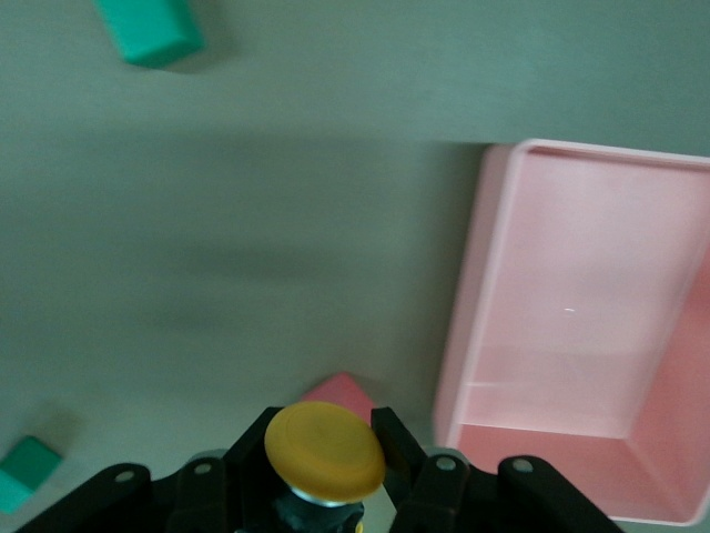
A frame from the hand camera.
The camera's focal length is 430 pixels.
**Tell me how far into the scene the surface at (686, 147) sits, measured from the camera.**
Around 37.2 cm

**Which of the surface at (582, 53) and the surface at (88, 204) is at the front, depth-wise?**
The surface at (582, 53)

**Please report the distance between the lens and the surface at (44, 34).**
Around 35.4 cm

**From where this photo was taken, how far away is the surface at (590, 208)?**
Around 38.8 cm

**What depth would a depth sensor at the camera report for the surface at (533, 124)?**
Around 36.8 cm

